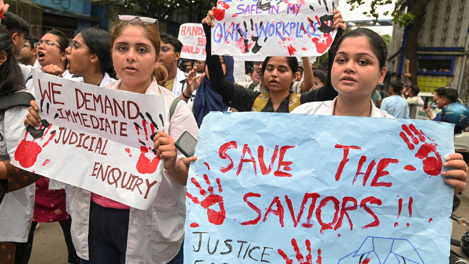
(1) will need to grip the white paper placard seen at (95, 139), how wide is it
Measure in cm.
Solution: Around 43 cm across.
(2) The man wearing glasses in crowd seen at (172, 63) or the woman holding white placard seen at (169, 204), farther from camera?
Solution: Looks like the man wearing glasses in crowd.
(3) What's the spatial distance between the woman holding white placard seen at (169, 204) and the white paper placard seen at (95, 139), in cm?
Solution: roughly 32 cm
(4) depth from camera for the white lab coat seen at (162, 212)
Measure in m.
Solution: About 1.43 m.
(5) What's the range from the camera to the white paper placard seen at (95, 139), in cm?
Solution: Close to 141 cm.
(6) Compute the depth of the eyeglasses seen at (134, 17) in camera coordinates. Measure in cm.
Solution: Looks like 148 cm.
